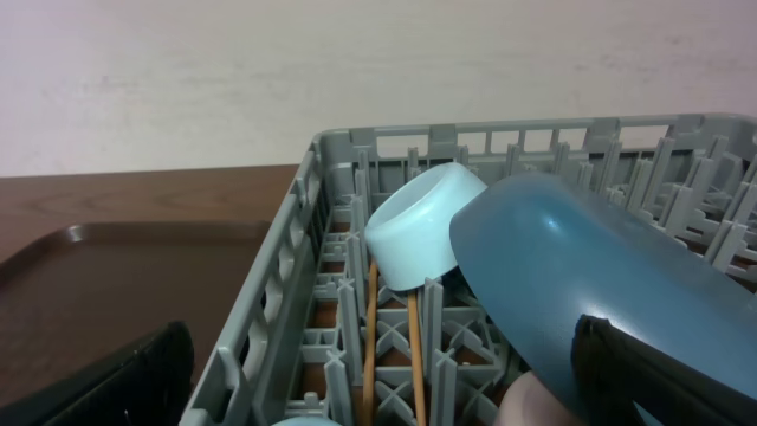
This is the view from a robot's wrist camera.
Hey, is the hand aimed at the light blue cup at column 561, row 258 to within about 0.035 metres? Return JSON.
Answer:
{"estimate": false}
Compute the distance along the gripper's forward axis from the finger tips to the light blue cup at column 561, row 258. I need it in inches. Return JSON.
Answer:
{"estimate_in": 2.4}
